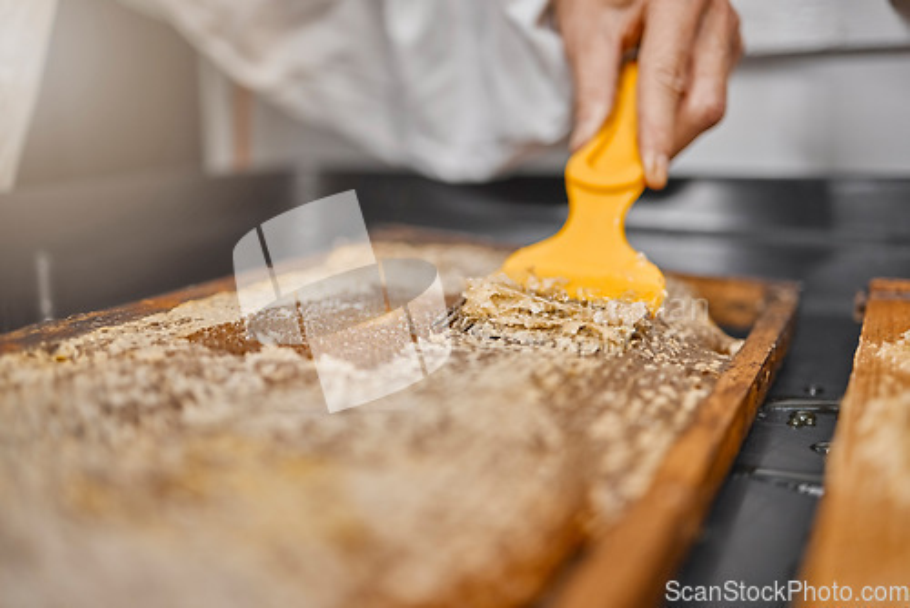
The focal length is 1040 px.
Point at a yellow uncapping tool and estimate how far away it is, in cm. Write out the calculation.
Location: (599, 217)
Edges: (583, 299), (628, 64)
Size in pixels = √((628 - 583)² + (299 - 64)²) = 239 px
Real size ≈ 10.5 cm
Distance from the camera = focal length · real size / size in pixels = 1040 · 10.5 / 239 = 45.7 cm
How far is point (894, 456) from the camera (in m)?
0.316
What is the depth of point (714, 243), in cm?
59.9
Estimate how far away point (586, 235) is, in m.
0.456
